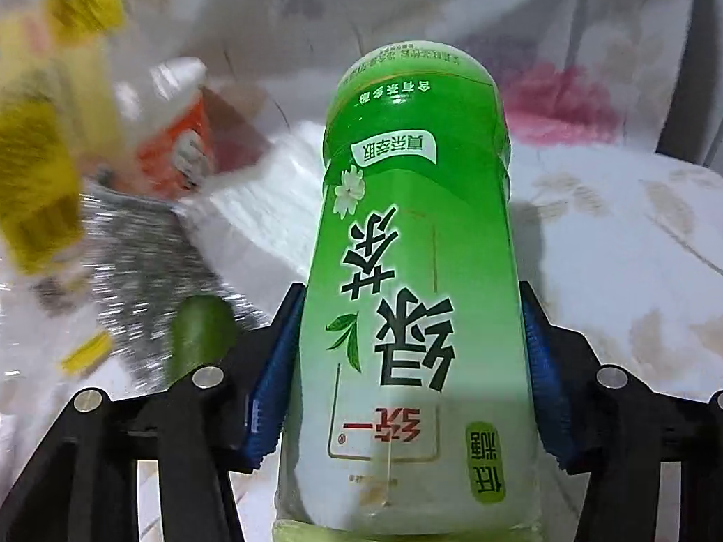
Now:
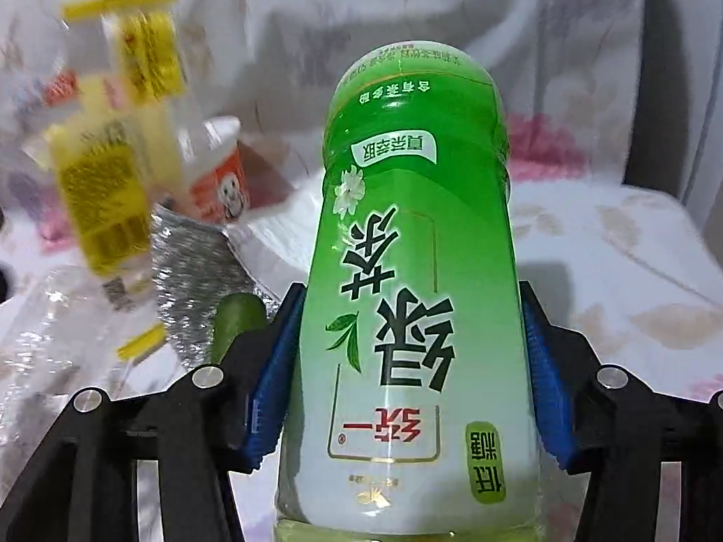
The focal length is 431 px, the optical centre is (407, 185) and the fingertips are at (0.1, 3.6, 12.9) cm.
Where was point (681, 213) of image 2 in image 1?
out of view
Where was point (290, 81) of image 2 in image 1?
[268, 12]
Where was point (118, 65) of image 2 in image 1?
out of view
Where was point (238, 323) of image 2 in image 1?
[201, 331]
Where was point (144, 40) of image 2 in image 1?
out of view
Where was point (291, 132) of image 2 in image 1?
[270, 76]
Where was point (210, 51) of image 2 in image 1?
out of view
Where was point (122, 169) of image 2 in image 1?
[45, 135]
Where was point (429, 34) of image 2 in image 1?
out of view
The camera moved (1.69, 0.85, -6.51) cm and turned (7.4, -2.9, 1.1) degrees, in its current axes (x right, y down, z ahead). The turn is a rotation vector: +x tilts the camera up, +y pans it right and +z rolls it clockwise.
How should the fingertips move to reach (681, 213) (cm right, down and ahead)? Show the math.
Same point in image 1: out of view, so can't triangulate
Estimated depth ≈ 25.9 cm
Right of the camera ≈ 19.3 cm
Down from the camera ≈ 2.0 cm
From the fingertips = (right, down, depth) - fingertips = (19.3, 2.0, 25.9) - (0.1, 3.6, 12.9) = (19.2, -1.6, 13.0) cm
If I closed now, would that point be between the fingertips? no
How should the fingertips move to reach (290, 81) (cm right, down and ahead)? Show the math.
Same point in image 1: (268, 12)
Lens distortion: too large to triangulate
Estimated depth ≈ 32.2 cm
Right of the camera ≈ -9.2 cm
Down from the camera ≈ -8.1 cm
From the fingertips = (right, down, depth) - fingertips = (-9.2, -8.1, 32.2) - (0.1, 3.6, 12.9) = (-9.3, -11.7, 19.3) cm
If I closed now, would that point be between the fingertips? no
